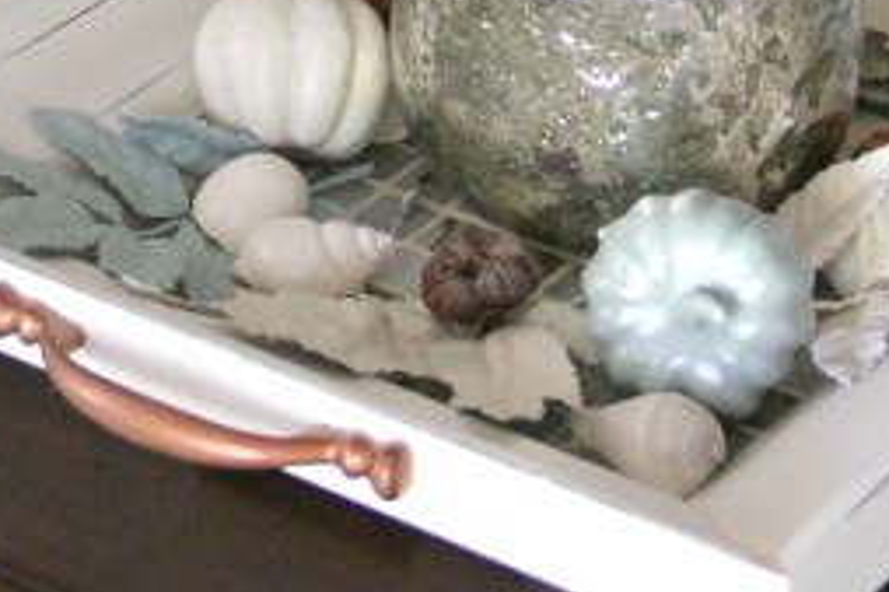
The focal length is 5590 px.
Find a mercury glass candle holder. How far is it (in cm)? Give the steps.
Pixel: (621, 40)
Edges: (390, 43), (859, 40)
Apparent size = sqrt((859 - 390)^2 + (43 - 40)^2) = 469 px
Actual size: about 13.6 cm
Distance from the camera = focal length * actual size / apparent size = 5590 * 13.6 / 469 = 162.1 cm
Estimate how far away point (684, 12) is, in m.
1.595
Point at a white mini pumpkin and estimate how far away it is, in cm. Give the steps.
Pixel: (295, 68)
Edges: (197, 33), (386, 103)
Apparent size = sqrt((386 - 197)^2 + (103 - 33)^2) = 202 px
Actual size: about 6.0 cm
Distance from the camera = focal length * actual size / apparent size = 5590 * 6.0 / 202 = 166.0 cm
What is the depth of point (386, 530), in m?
1.545
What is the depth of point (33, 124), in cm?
168.1
